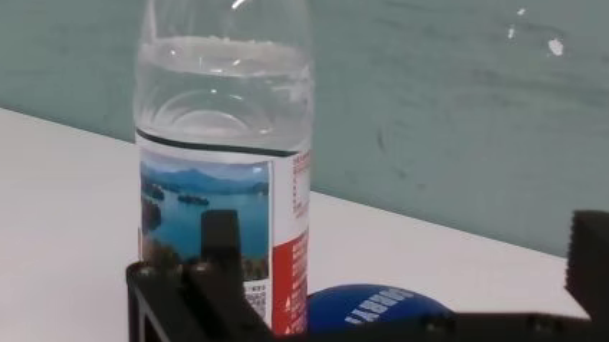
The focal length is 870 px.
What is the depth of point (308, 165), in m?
0.30
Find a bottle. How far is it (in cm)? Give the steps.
Location: (224, 107)
Edges: (135, 76), (313, 81)
Size in pixels = √((313 - 135)² + (81 - 76)²) = 178 px
Real size ≈ 6.1 cm
Distance from the camera = focal length · real size / size in pixels = 870 · 6.1 / 178 = 29.8 cm
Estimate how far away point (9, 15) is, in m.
0.84
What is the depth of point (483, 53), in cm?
53.5
